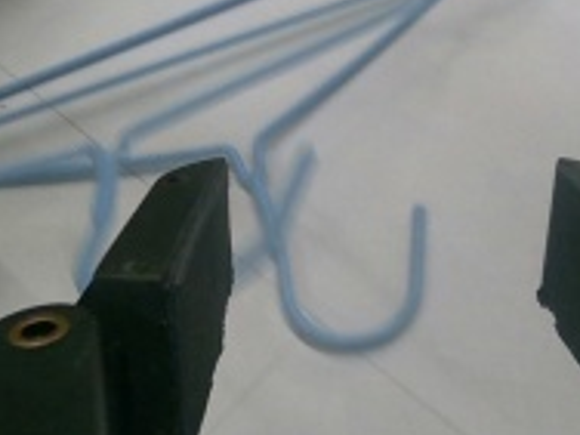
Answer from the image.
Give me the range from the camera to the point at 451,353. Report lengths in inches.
8.5 inches

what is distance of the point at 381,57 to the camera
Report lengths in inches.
11.6 inches

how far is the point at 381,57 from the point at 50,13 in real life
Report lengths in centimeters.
18.5 centimeters

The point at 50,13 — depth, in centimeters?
35.9 centimeters

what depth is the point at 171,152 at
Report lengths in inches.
11.3 inches

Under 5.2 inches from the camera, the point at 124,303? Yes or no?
yes

